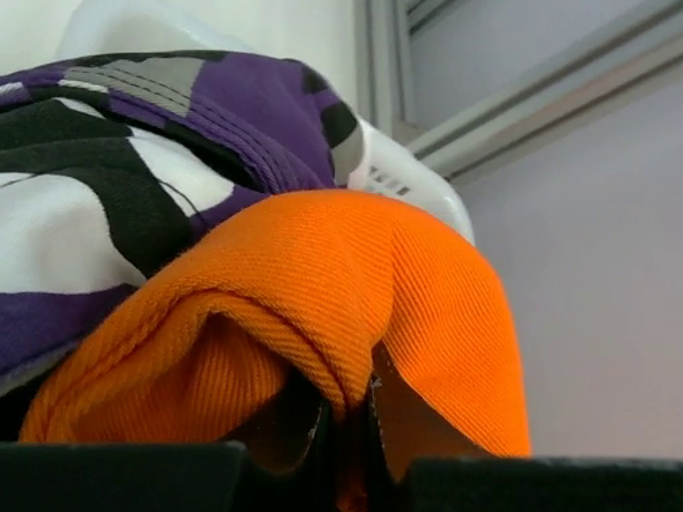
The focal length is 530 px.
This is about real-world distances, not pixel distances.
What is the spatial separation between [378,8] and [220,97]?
43.7cm

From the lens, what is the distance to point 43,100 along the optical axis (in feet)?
0.456

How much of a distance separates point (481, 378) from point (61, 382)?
0.299 ft

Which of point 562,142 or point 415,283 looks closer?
point 415,283

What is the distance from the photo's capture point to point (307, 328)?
9.0cm

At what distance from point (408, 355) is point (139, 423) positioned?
0.058 meters

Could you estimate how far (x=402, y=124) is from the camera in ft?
1.591

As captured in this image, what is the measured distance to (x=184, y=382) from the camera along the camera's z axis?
10.0 centimetres

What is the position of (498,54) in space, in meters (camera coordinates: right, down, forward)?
(0.159, -0.203, 0.533)

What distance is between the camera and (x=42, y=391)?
9.6 cm

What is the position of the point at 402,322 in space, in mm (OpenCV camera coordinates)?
(14, 15, 121)

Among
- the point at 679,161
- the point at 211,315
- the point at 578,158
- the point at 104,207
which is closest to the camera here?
the point at 211,315

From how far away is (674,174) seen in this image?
0.354 m

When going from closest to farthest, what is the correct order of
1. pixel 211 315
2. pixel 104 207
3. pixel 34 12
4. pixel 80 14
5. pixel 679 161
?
1. pixel 211 315
2. pixel 104 207
3. pixel 80 14
4. pixel 34 12
5. pixel 679 161

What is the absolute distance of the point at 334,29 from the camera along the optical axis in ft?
1.736

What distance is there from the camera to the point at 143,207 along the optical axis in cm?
12.1

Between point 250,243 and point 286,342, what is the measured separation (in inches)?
0.78

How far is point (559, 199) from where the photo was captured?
1.367ft

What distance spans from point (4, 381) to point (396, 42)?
51.6 cm

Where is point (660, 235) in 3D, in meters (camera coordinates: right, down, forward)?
(0.216, -0.014, 0.347)

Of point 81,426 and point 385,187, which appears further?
point 385,187

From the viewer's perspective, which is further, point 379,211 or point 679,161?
point 679,161

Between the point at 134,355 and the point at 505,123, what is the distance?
1.099 feet
